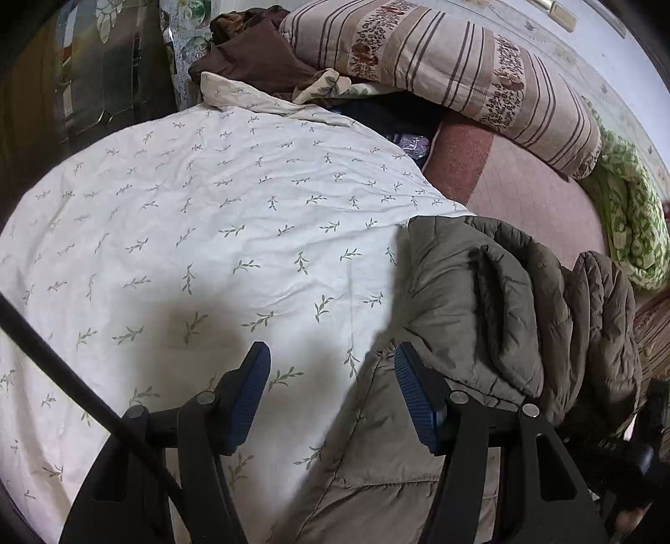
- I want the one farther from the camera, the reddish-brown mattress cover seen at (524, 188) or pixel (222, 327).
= reddish-brown mattress cover seen at (524, 188)
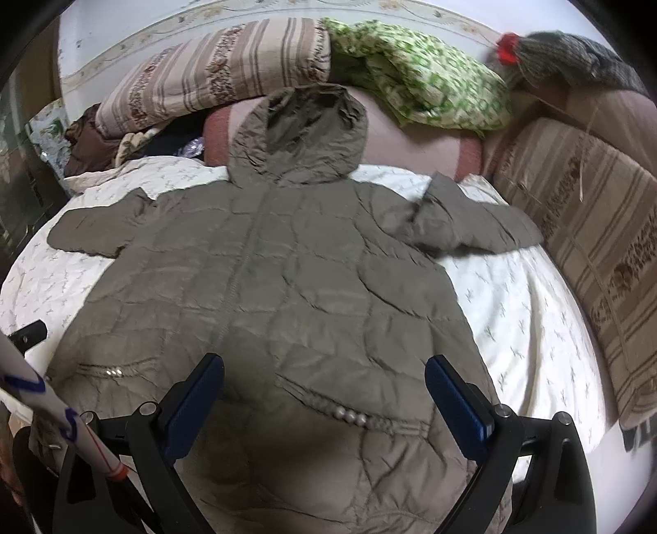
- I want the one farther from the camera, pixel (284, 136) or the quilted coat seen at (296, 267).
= pixel (284, 136)
